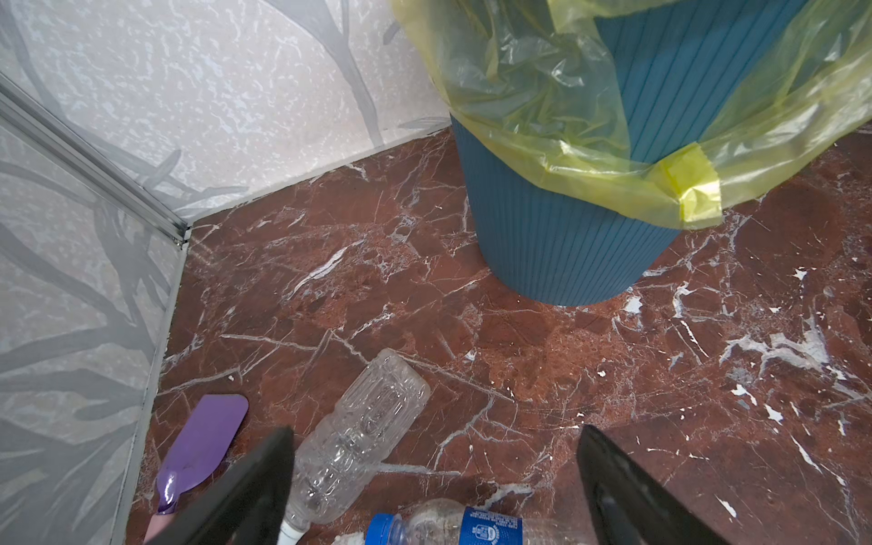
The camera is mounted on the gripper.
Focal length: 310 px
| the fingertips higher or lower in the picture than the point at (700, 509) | higher |
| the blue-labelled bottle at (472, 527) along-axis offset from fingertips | 0.050 meters |
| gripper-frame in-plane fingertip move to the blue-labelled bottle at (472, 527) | right: 0.026 meters, then down: 0.154 meters |
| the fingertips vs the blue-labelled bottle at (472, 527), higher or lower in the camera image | higher |
